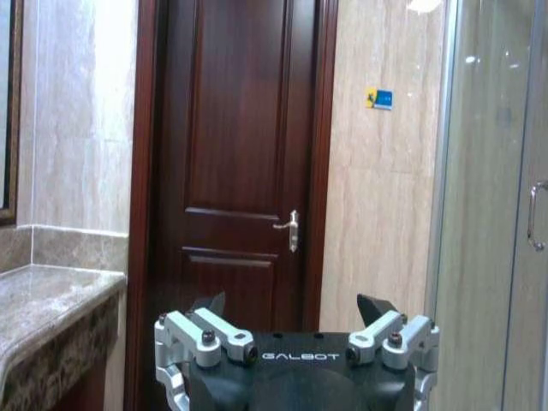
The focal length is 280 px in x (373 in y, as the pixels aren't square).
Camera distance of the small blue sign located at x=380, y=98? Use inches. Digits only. 49.4
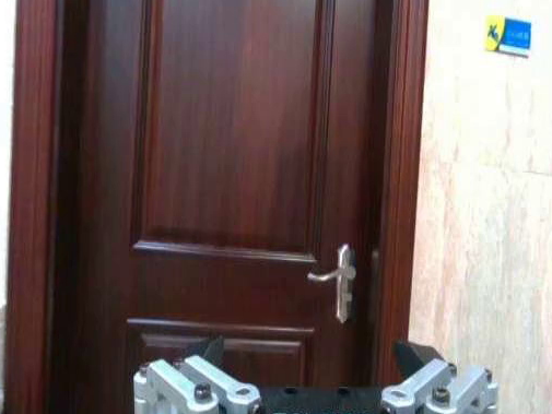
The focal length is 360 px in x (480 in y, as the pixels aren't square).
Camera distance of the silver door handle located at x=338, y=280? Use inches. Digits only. 34.2
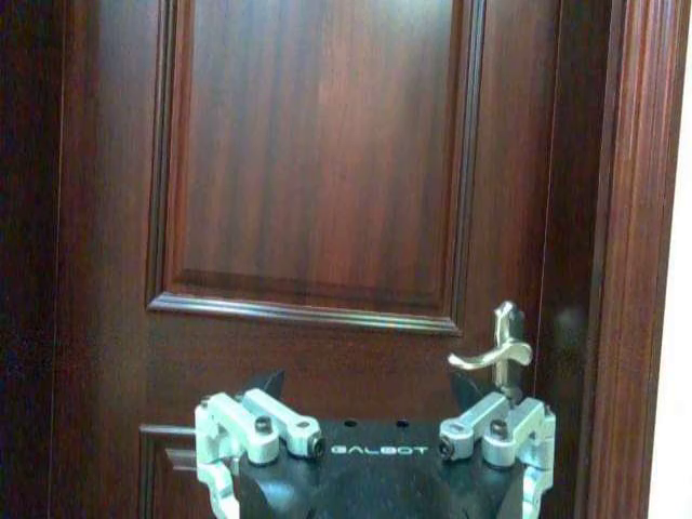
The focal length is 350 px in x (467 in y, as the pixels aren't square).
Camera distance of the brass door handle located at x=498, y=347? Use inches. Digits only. 18.8
